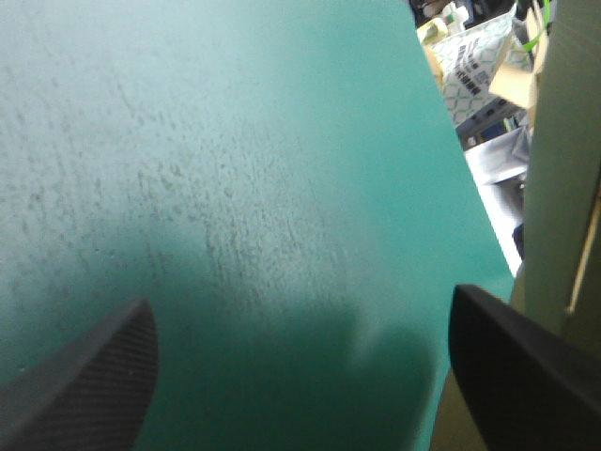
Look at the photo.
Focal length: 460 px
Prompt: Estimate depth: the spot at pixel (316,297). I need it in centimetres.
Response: 43.6 centimetres

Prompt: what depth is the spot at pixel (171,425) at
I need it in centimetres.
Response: 29.5 centimetres

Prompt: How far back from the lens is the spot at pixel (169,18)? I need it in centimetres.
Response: 41.8 centimetres

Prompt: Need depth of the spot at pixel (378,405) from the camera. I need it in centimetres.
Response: 44.8 centimetres

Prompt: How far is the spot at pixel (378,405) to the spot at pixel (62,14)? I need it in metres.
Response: 0.427 metres

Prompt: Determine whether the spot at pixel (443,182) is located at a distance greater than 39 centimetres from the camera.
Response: yes

